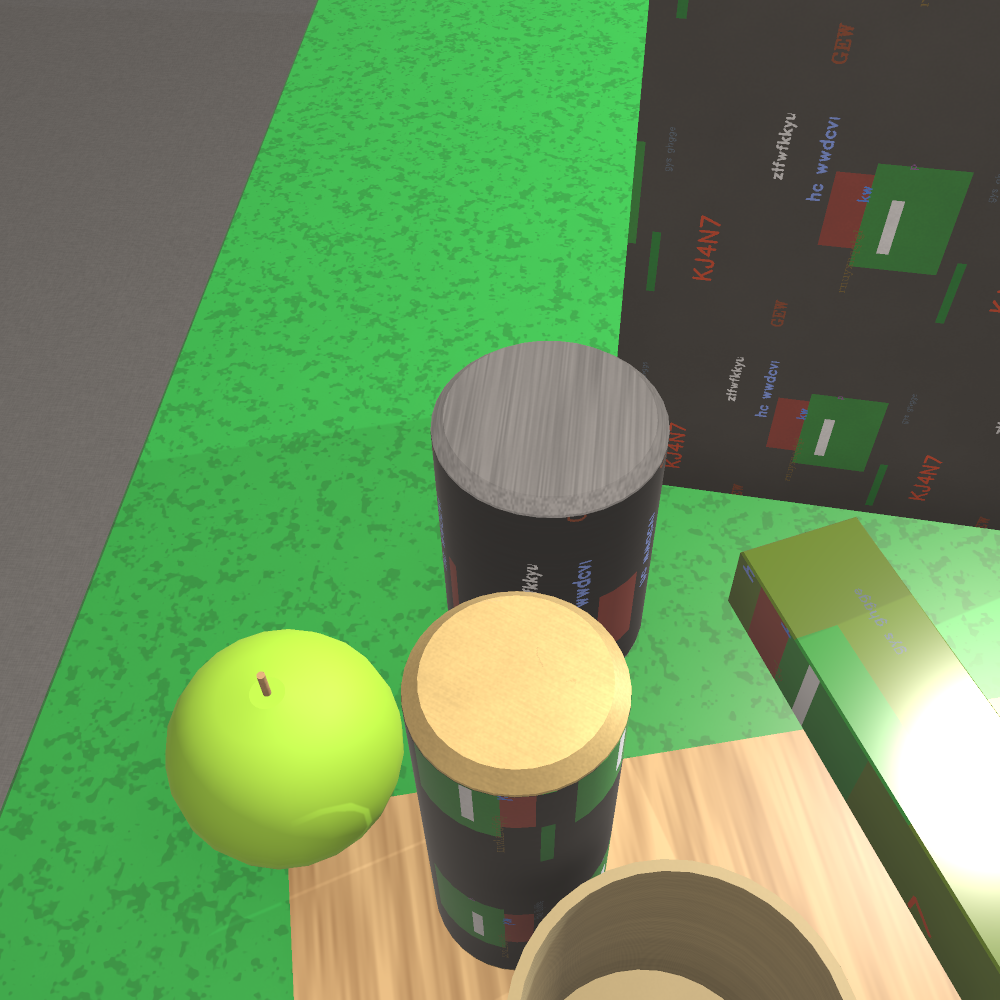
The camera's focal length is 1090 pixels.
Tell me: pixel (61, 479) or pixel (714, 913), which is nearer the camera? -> pixel (714, 913)
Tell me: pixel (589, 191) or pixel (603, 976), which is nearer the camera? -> pixel (603, 976)
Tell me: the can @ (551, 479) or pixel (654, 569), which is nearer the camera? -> the can @ (551, 479)
